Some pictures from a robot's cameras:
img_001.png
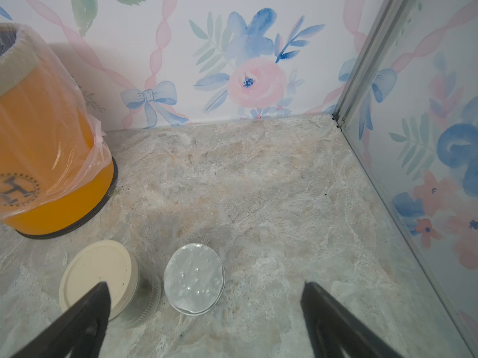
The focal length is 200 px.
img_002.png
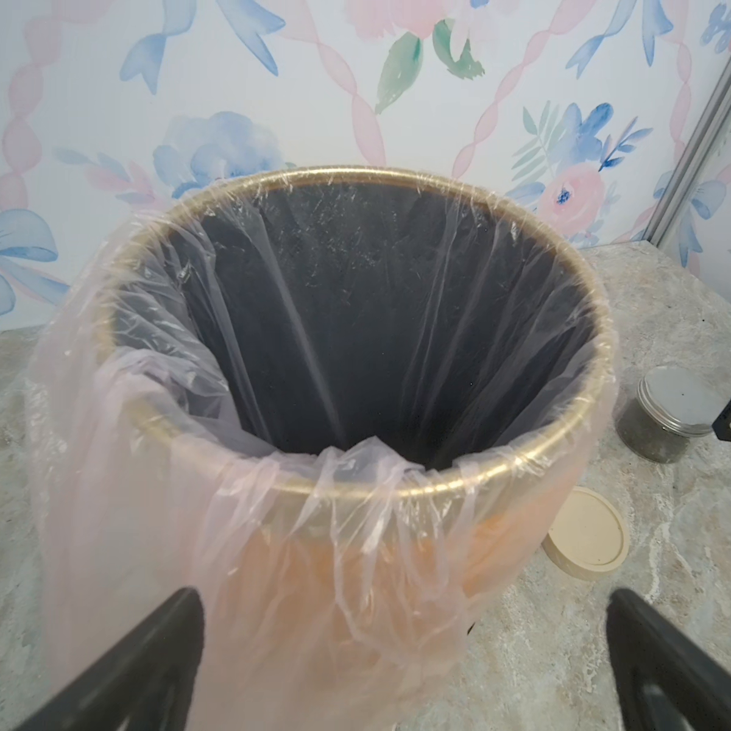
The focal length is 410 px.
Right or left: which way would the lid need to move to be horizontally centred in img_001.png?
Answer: Right.
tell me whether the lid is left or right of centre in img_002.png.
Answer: Right.
